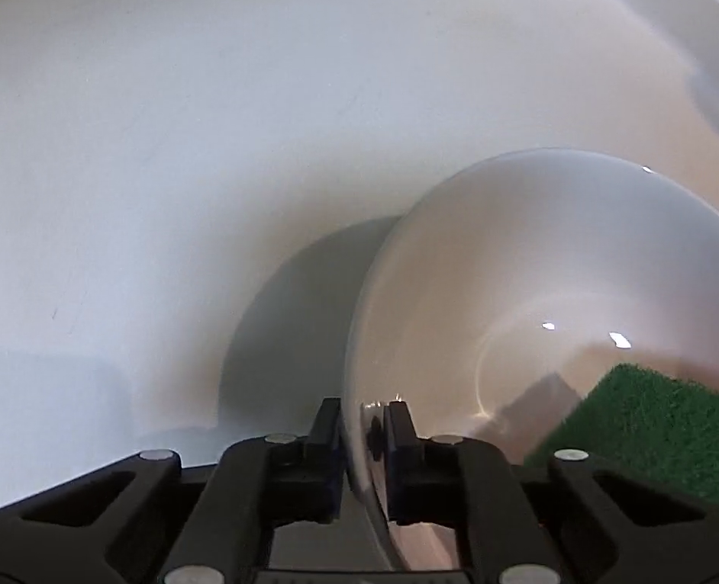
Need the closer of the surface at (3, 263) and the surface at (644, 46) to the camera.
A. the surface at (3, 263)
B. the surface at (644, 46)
A

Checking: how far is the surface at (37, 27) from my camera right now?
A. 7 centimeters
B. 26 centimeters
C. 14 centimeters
B

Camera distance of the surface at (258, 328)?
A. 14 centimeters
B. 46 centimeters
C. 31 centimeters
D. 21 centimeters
D

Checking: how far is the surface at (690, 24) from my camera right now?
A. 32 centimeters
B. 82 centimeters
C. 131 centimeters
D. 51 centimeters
A

